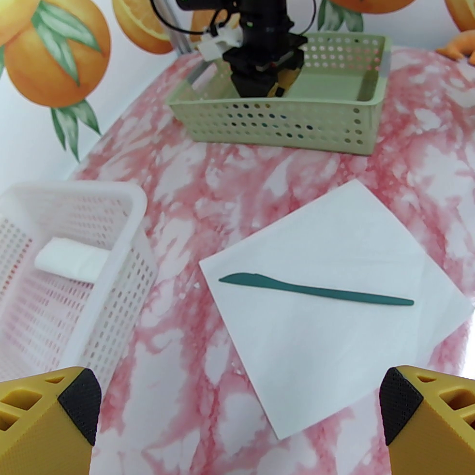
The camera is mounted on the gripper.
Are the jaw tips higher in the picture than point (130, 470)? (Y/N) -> Y
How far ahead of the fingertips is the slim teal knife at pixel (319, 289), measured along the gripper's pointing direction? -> approximately 0.169 metres
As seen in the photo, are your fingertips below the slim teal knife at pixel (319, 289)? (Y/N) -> Y
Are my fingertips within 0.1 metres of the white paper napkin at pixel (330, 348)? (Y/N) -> N
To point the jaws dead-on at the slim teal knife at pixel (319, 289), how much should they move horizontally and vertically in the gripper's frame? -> 0.086 metres right; 0.097 metres down
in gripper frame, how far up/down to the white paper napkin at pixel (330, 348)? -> 0.123 metres down
